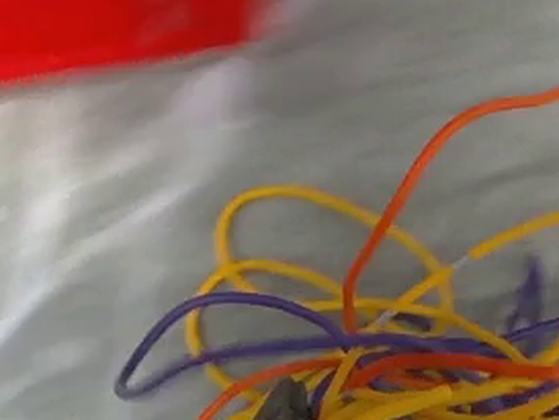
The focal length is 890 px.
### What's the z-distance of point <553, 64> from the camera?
About 18.3cm.

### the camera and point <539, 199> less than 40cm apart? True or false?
True.

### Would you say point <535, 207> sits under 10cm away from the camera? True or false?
False.

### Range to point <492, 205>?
About 18.5cm.

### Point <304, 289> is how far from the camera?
About 18.0cm.

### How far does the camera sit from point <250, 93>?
About 17.4cm.

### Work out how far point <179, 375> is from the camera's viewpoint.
About 17.8cm.

